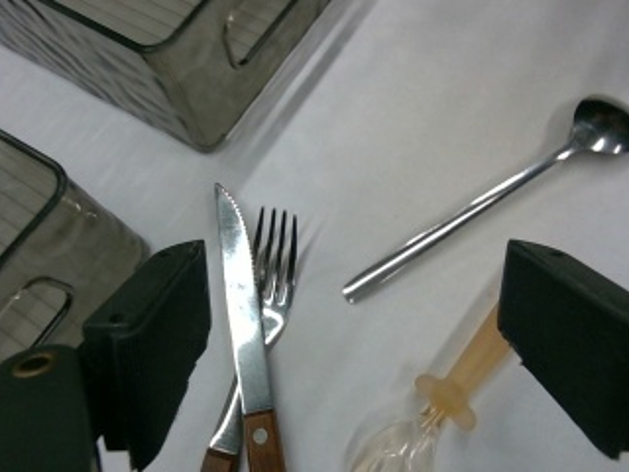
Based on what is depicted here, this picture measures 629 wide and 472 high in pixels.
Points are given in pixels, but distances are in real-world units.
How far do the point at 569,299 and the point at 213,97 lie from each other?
0.572ft

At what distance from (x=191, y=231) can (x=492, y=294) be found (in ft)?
0.49

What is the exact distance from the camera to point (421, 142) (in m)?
0.23

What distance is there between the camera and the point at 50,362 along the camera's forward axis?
0.07 m

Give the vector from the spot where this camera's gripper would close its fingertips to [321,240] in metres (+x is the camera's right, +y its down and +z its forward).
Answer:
(-0.008, -0.005, 0.096)

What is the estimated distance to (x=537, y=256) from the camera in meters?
0.09

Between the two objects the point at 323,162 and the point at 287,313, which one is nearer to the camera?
the point at 287,313

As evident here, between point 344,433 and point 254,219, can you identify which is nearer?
point 344,433

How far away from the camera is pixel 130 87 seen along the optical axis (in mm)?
201

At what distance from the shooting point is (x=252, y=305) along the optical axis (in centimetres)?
19.5

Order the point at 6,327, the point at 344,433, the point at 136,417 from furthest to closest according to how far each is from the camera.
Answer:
the point at 6,327
the point at 344,433
the point at 136,417

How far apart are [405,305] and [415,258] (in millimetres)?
23

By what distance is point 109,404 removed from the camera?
0.07m

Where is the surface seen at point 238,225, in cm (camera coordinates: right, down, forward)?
(-3.7, -0.5, 20.9)

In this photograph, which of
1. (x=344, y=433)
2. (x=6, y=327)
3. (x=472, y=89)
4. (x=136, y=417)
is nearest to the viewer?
(x=136, y=417)

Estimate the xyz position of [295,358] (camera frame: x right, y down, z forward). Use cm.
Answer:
(-0.8, 5.5, 19.2)

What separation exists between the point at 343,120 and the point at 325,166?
29 millimetres

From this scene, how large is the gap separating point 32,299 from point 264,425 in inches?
5.06

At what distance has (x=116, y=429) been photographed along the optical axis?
2.69 inches

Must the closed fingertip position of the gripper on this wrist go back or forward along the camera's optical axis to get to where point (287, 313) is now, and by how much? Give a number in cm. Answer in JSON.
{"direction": "forward", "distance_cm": 8.5}

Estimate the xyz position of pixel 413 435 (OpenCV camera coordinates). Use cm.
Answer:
(4.2, 8.4, 17.8)

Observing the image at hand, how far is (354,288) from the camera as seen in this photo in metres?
0.20

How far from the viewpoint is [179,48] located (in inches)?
6.49

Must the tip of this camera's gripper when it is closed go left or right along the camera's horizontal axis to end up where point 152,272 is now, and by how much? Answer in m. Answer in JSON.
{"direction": "left", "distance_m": 0.042}

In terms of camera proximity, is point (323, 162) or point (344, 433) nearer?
point (344, 433)

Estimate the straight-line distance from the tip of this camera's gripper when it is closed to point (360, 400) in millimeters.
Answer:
95

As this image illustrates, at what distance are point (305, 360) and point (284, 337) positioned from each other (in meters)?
0.01
